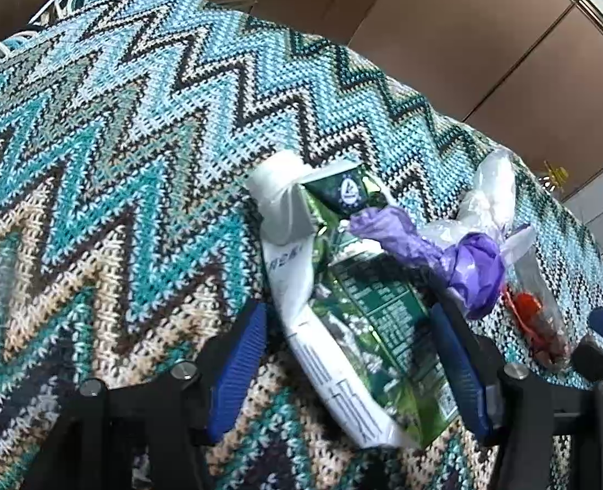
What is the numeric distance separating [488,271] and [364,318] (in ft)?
0.166

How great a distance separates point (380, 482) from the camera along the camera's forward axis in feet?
0.351

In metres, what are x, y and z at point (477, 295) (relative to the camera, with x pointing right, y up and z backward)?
(0.065, -0.020, -0.114)

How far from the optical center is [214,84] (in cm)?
17.0

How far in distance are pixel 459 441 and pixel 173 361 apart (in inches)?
5.05

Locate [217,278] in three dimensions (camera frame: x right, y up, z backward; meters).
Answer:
(-0.032, -0.013, -0.126)

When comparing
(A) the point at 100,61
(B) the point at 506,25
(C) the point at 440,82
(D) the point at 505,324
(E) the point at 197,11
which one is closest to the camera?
(A) the point at 100,61

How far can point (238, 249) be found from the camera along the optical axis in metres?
0.135

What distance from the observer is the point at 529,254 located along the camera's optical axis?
0.168 m

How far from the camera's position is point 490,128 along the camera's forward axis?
87.1 cm

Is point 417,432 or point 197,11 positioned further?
point 197,11

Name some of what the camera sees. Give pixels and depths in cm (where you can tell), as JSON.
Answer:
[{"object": "purple glove", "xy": [444, 255], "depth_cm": 11.4}, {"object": "clear bag", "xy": [538, 313]}, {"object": "table", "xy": [82, 176], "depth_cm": 11.8}, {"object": "green wrapper", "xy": [373, 329], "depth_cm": 11.3}, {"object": "white plastic bag", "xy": [494, 192], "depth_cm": 17.2}]

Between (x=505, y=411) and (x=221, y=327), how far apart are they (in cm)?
9.4

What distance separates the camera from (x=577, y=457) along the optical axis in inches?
1.93

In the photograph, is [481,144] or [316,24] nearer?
[481,144]

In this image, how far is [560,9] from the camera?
20.31 inches

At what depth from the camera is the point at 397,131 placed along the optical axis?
215mm

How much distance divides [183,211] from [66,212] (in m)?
0.051
